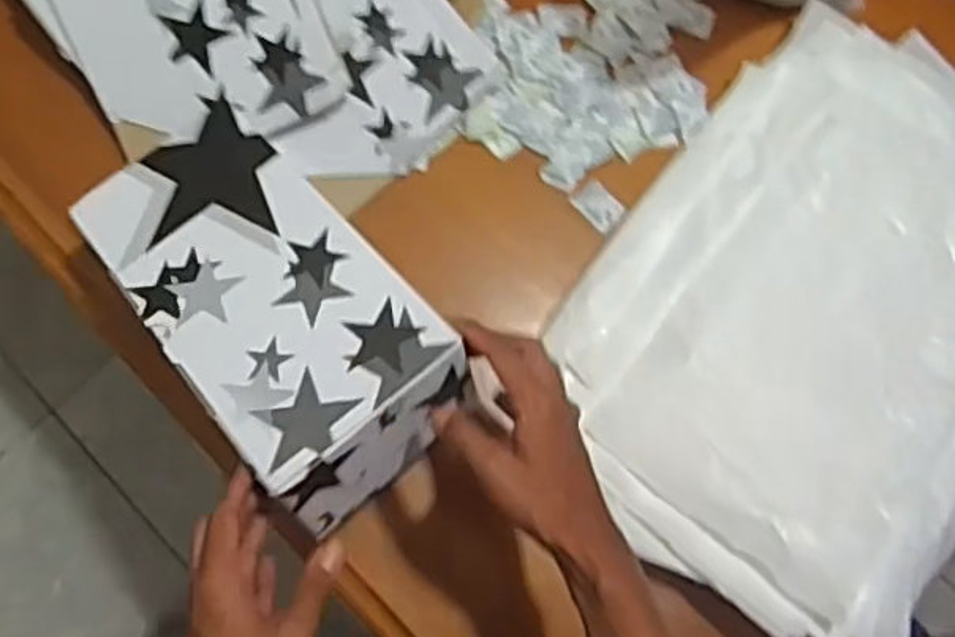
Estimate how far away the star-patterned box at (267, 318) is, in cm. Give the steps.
Opposite edges: (146, 153), (407, 469)
Real size ≈ 28.3 cm
Size in the image = sqrt((407 - 146)^2 + (469 - 153)^2) = 410 px
Focal length ≈ 930 px
Depth = focal length * real size / size in the image = 930 * 28.3 / 410 = 64.2 cm
